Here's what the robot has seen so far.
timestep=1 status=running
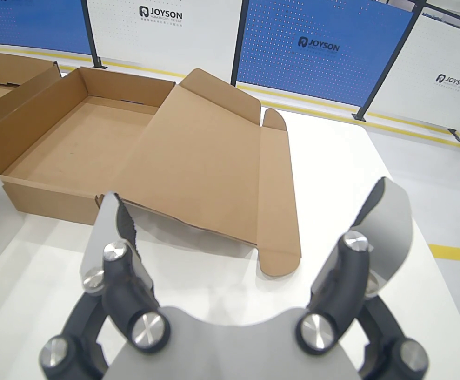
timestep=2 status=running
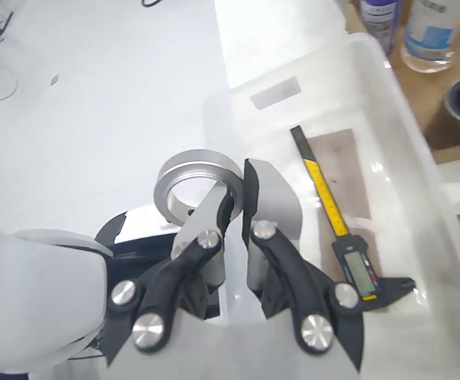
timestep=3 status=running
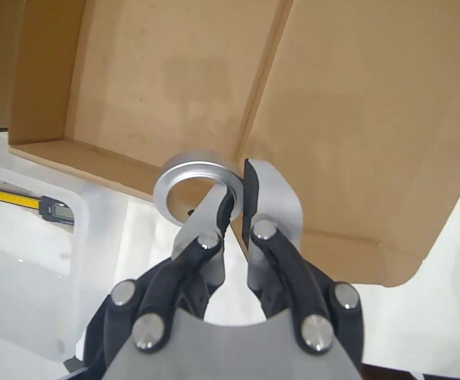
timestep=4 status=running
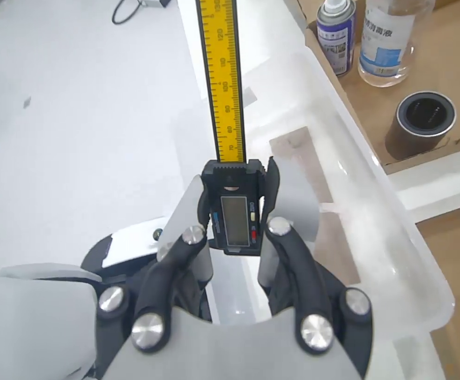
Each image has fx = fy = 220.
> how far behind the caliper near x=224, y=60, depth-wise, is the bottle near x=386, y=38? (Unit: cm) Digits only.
11.4
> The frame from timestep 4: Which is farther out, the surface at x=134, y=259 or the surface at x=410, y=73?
surface at x=134, y=259
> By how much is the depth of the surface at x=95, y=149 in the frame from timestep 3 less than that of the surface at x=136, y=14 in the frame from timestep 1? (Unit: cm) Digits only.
171.1
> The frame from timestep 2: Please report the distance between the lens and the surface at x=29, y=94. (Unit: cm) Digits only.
276.1
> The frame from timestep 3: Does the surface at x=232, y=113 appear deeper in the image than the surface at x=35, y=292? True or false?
false
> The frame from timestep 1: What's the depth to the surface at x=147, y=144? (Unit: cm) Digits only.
32.7
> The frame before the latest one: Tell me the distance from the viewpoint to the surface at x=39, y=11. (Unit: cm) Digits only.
17.7
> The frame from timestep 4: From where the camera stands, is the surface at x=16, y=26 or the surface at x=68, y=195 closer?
surface at x=68, y=195
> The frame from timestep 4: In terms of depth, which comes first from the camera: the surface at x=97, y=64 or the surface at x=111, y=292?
surface at x=111, y=292
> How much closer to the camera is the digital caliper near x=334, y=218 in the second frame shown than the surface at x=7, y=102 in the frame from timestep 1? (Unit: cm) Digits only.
11.4
